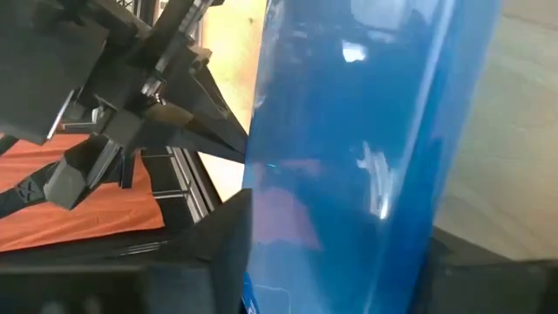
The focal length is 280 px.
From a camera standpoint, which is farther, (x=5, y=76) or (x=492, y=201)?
(x=5, y=76)

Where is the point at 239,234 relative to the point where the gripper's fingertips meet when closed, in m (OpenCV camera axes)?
(-0.022, 0.004, -0.028)

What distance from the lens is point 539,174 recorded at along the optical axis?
0.246 feet

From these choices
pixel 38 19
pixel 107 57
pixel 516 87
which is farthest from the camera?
pixel 107 57

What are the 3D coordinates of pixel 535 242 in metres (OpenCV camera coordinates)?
(0.070, 0.023, 0.076)

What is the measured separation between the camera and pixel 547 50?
0.073 meters

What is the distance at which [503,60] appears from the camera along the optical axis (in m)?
0.080

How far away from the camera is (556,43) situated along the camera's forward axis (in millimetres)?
72

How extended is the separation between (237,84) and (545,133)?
0.574 ft

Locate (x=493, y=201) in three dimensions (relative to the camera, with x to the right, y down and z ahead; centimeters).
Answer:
(6.5, 1.3, 8.3)

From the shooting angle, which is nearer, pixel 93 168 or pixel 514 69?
pixel 514 69

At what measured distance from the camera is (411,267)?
0.229 ft

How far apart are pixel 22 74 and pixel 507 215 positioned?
174mm

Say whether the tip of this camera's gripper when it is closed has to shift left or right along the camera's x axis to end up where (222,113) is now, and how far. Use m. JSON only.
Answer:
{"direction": "left", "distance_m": 0.046}

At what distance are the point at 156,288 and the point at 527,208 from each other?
94 millimetres

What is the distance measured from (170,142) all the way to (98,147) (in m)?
0.045

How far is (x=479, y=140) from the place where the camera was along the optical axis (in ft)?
0.282

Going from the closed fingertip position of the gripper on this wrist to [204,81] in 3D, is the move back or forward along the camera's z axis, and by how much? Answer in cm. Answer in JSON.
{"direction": "forward", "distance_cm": 6.0}

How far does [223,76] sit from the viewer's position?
0.743 ft

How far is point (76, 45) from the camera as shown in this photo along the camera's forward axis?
0.114 m

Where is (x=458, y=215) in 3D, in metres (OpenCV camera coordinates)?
(0.059, 0.019, 0.091)

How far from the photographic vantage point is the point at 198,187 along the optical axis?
10.82 inches

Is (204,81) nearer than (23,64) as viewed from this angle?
No

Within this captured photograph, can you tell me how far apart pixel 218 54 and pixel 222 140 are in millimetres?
92

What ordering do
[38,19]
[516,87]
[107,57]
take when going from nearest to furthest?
[516,87] < [38,19] < [107,57]

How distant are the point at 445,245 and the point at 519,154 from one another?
0.126ft

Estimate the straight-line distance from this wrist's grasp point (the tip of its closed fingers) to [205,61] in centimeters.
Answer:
11.6
